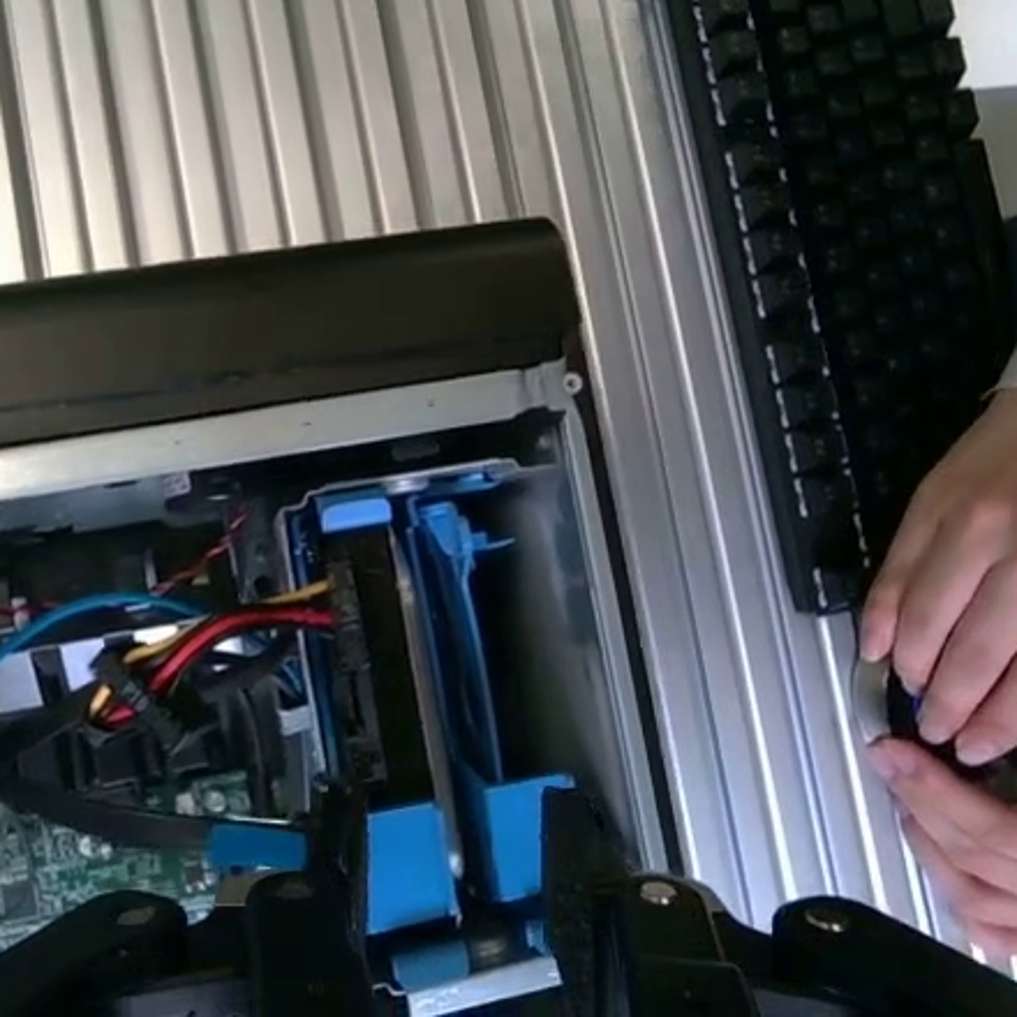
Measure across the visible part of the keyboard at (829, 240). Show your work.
True size ≈ 12.1 cm
Opposite edges: (721, 264), (994, 205)
Apparent size = sqrt((994 - 721)^2 + (264 - 205)^2) = 279 px
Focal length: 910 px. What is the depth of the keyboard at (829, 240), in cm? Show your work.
Depth = focal length * true size / apparent size = 910 * 12.1 / 279 = 39.5 cm
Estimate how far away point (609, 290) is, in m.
0.398
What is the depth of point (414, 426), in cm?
20.2
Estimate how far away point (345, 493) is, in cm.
21.4
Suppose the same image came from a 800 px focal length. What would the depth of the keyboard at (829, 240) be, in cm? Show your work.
Depth = focal length * true size / apparent size = 800 * 12.1 / 279 = 34.7 cm
